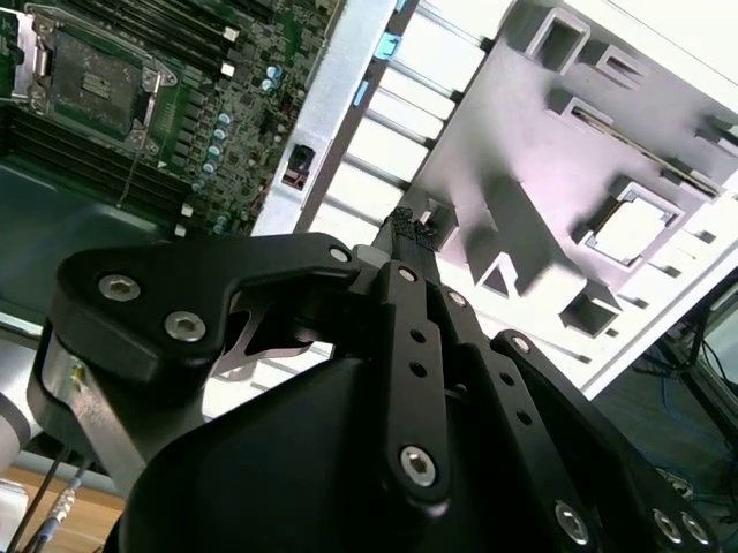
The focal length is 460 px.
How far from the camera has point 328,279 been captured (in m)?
0.107

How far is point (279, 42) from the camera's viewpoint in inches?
12.04

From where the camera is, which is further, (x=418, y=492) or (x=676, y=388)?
(x=676, y=388)

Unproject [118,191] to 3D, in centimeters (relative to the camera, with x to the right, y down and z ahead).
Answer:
(-20.0, -6.6, 36.5)

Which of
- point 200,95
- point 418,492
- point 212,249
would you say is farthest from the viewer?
point 200,95

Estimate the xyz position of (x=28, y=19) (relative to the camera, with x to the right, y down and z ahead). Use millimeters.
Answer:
(-220, -166, 294)

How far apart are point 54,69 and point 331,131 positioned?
25.5 cm

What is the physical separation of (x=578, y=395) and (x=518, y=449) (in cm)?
3.9

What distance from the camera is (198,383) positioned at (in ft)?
0.241

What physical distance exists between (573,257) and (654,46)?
0.168 m

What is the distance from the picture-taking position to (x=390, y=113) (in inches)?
13.67

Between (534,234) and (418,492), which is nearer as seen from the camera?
(418,492)

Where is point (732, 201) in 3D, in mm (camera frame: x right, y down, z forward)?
(303, -61, 374)

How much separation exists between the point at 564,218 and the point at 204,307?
1.188 ft

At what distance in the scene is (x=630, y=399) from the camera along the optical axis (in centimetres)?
161.7

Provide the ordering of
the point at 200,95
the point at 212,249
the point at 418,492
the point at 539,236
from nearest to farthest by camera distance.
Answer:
the point at 418,492 → the point at 212,249 → the point at 539,236 → the point at 200,95

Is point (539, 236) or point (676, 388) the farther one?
point (676, 388)

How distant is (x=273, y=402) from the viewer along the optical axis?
0.237 ft

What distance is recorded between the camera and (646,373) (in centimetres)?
154.3

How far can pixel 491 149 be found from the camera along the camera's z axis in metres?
0.354

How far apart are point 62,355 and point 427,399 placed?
6.1cm

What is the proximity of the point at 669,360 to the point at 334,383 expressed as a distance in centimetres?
134.5

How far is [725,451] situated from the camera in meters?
1.741
